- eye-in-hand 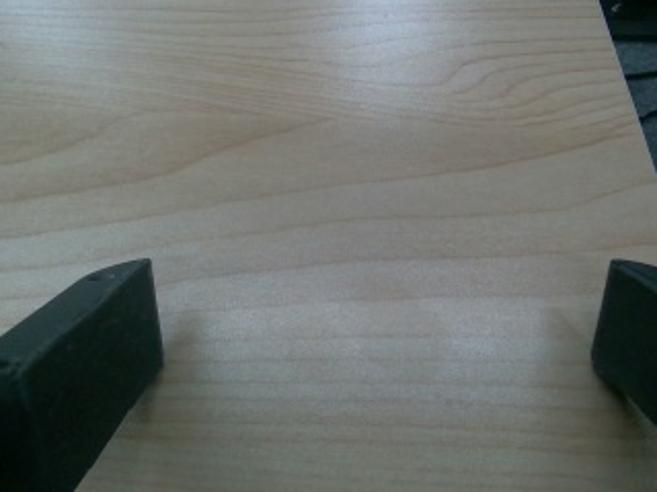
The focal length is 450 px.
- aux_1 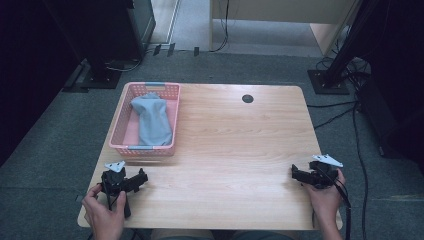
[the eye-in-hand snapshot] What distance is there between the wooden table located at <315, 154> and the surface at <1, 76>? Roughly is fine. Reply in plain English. Straight-line distance, the wooden table located at <315, 154> to the surface at <1, 76>: 10 cm.
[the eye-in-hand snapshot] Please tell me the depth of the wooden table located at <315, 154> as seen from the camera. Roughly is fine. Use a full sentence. The wooden table located at <315, 154> appears at a camera distance of 12 cm.
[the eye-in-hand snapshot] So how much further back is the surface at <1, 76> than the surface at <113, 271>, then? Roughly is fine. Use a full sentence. The surface at <1, 76> is more remote from the camera than the surface at <113, 271> by 6 cm.
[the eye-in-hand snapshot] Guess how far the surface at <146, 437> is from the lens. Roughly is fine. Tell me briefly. The depth at the surface at <146, 437> is 9 cm.
